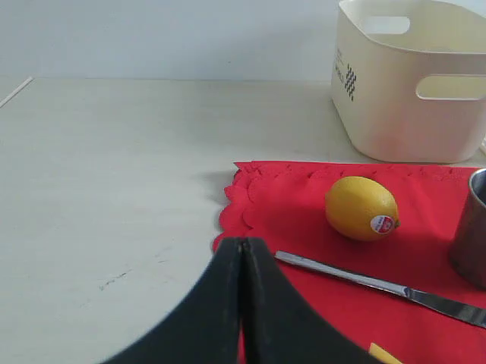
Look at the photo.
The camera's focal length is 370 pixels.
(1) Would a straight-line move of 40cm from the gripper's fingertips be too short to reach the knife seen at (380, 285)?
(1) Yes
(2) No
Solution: (2) No
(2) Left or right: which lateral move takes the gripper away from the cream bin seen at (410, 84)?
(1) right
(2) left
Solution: (2) left
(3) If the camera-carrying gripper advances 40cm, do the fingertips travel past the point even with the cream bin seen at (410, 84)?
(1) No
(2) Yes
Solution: (2) Yes
